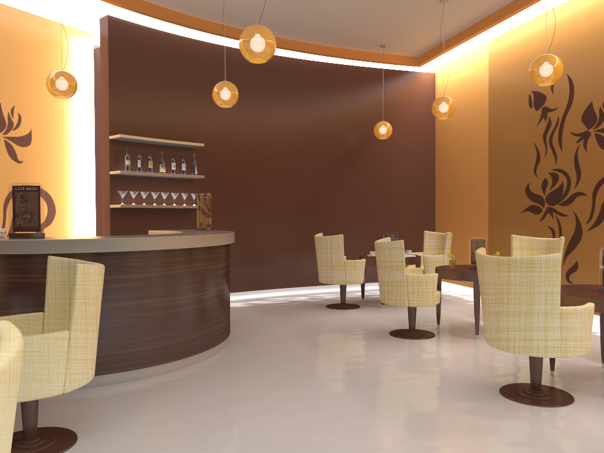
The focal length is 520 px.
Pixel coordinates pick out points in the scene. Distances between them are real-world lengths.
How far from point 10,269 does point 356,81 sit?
259 inches

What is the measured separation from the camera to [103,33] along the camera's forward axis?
21.8 feet

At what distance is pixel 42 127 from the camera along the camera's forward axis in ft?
21.8

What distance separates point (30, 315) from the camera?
3.14 metres

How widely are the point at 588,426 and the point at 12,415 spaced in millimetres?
3169

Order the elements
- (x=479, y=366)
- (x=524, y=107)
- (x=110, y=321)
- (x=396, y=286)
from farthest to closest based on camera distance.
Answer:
(x=524, y=107)
(x=396, y=286)
(x=479, y=366)
(x=110, y=321)

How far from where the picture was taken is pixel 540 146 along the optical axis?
22.6ft

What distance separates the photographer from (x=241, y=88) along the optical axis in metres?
7.96

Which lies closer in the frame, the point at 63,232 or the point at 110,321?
the point at 110,321

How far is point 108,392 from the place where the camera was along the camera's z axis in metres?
3.74

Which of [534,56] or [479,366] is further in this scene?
[534,56]

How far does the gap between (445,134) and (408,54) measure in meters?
1.49

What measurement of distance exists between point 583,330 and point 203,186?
18.0 ft

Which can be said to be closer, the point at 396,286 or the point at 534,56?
the point at 396,286

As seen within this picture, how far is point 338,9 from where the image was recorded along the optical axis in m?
6.96

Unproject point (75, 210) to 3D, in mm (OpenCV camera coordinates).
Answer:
(-3058, -219, 7053)

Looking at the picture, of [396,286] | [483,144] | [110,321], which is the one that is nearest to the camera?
[110,321]

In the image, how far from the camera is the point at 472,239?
5749mm

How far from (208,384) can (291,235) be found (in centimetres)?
468

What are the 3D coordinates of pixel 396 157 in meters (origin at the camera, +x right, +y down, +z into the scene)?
(1.64, -1.20, 9.14)

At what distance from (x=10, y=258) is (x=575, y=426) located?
12.6 ft

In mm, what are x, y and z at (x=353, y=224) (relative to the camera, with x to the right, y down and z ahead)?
(878, -35, 8895)

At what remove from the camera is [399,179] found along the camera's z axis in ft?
30.1
